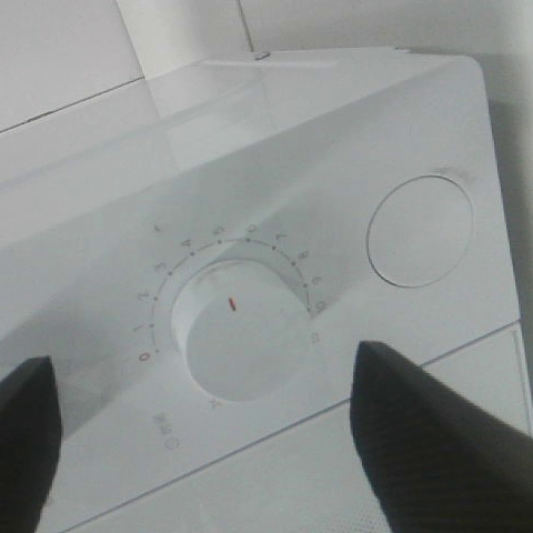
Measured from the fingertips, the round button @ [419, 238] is 92 millimetres away.
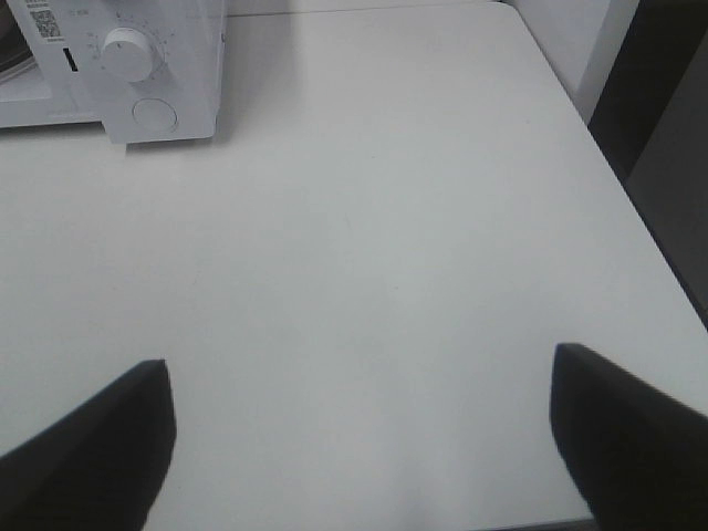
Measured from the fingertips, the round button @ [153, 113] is 423 millimetres away.
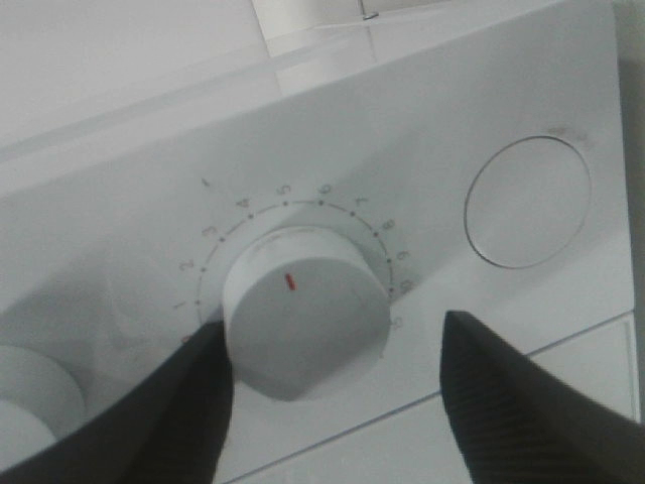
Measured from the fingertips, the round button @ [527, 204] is 65 millimetres away.
